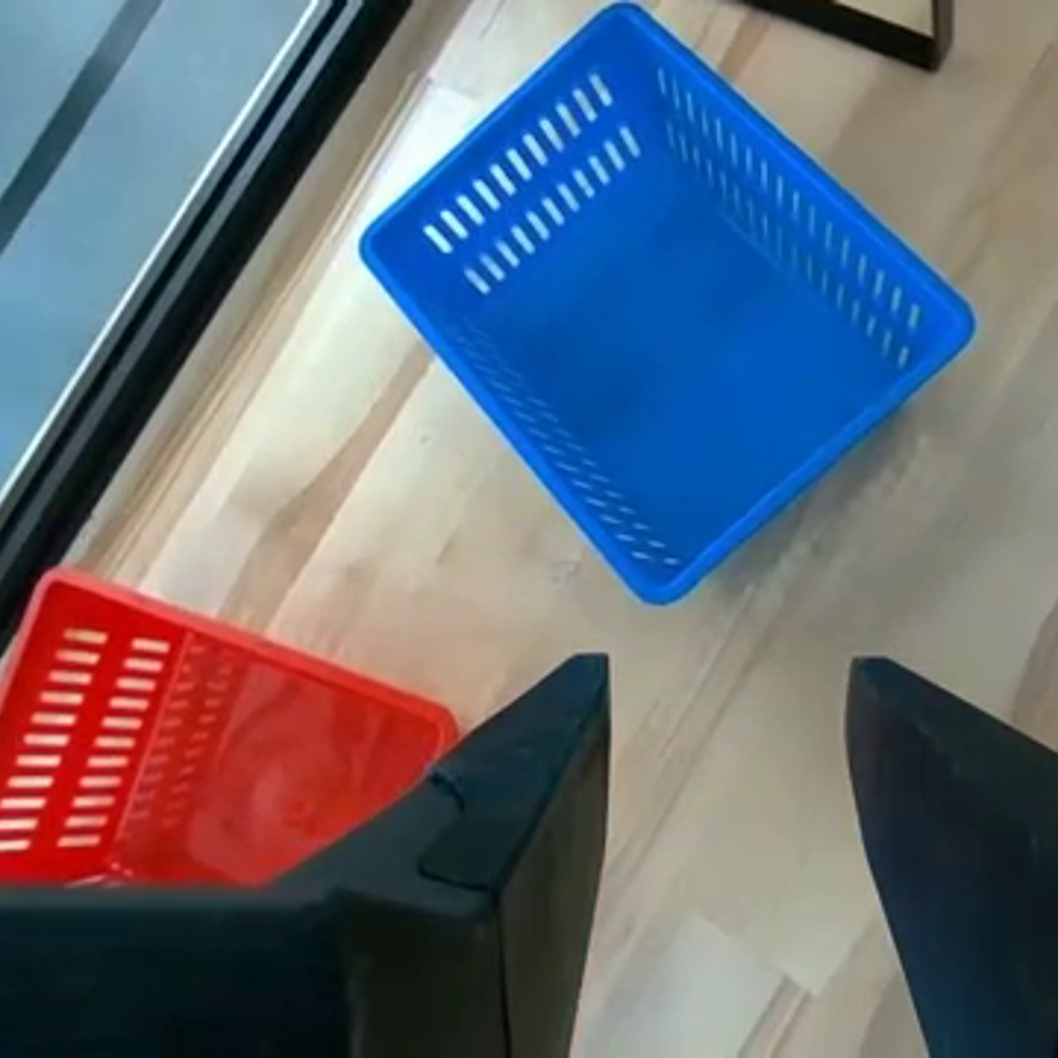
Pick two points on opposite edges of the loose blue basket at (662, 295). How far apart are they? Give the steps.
True span ≈ 11.4 cm
Edges: (497, 431), (808, 156)
Span in the image = √((808 − 497)² + (431 − 156)²) = 415 px
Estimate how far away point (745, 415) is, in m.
0.311
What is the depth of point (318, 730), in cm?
32.9
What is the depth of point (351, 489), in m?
0.344
